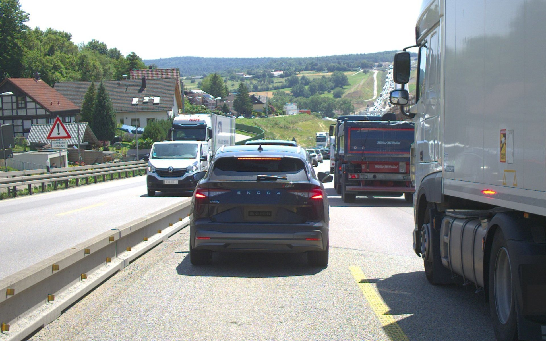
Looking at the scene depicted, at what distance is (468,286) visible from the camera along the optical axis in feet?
33.2

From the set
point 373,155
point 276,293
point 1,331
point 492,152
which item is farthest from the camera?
point 373,155

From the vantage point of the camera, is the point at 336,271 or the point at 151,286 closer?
the point at 151,286

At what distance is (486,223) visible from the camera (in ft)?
29.9

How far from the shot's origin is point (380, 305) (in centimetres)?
976

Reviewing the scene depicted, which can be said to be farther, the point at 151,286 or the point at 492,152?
the point at 151,286

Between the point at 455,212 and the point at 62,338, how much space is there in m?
4.45

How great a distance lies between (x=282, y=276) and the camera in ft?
39.0

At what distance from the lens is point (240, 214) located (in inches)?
463

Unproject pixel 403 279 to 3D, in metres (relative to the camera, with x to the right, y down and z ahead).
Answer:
(1.59, 1.34, 11.73)

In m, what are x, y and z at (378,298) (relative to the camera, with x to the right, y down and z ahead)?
(1.13, 1.37, 10.22)

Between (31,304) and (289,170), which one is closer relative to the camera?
(31,304)

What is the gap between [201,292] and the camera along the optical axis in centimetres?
1059

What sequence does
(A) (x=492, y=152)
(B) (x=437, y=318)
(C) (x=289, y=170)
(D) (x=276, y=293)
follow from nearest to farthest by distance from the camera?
(A) (x=492, y=152)
(B) (x=437, y=318)
(D) (x=276, y=293)
(C) (x=289, y=170)

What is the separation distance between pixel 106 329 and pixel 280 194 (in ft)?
12.8

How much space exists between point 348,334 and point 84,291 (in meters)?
3.08

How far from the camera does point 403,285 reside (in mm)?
11254

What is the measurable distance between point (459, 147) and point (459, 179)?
308mm

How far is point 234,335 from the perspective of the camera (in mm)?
8115

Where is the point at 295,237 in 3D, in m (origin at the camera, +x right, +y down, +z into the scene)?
(0.29, 0.83, 11.66)

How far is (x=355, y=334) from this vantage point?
8159 millimetres

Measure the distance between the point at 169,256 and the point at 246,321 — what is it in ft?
17.9

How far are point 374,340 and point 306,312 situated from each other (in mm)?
1416
